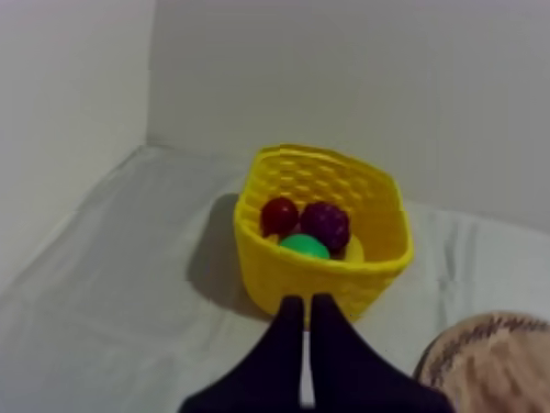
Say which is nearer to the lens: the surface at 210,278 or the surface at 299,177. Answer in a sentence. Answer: The surface at 210,278 sits closer.
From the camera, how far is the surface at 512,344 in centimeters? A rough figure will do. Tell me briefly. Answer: 46 centimeters from the camera.
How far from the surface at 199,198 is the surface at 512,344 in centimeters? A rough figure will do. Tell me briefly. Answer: Roughly 49 centimeters.
